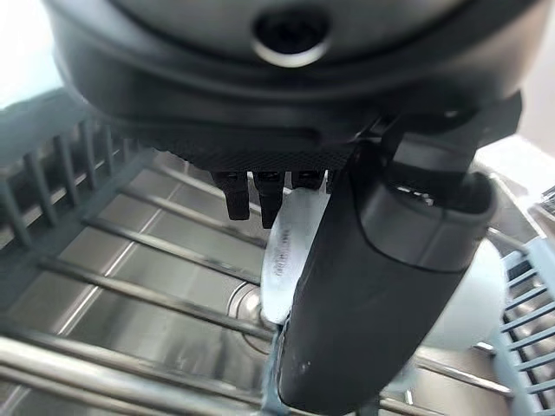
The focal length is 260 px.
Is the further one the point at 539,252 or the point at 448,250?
the point at 539,252

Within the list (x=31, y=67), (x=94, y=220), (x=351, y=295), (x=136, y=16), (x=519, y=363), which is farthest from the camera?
(x=519, y=363)

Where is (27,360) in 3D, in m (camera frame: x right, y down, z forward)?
(-0.073, 0.040, 0.072)

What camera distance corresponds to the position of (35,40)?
0.118m

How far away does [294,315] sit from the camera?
8.1 centimetres

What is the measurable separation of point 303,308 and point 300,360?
1.9 cm

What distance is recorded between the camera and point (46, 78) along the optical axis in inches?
4.03

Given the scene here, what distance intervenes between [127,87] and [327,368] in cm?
8.3

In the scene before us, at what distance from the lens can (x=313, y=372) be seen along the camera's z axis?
78 millimetres

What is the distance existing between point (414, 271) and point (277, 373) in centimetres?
7.6

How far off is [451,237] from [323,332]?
0.040 meters

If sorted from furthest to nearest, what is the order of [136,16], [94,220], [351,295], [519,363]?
1. [519,363]
2. [94,220]
3. [351,295]
4. [136,16]

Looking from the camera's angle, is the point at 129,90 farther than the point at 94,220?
No

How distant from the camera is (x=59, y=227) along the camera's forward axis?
14.6 centimetres

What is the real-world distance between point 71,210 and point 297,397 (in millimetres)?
158

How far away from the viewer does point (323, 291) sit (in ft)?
0.218

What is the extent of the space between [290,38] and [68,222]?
17.0cm

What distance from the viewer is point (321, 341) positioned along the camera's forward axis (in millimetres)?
72

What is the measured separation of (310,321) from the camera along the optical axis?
0.237 ft

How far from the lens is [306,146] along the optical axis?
67 millimetres

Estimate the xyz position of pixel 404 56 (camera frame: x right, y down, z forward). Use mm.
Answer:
(18, -25, 41)

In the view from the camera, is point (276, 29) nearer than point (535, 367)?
Yes

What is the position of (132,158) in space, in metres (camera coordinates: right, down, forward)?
(-0.115, -0.044, 0.191)
